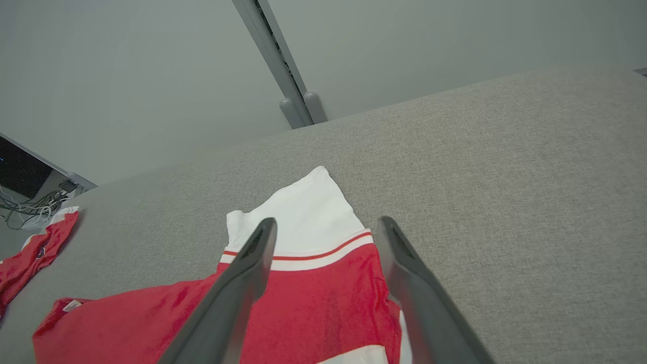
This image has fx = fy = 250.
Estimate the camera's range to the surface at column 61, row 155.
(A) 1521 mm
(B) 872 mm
(B)
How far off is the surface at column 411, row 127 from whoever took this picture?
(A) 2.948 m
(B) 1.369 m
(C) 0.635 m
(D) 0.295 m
(D)
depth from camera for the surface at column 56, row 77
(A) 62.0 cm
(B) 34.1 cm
(A)
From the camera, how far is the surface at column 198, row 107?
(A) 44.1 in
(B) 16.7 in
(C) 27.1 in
(C)
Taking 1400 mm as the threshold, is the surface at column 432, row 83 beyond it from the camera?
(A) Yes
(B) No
(B)
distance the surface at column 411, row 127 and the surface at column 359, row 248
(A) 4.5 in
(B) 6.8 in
(B)
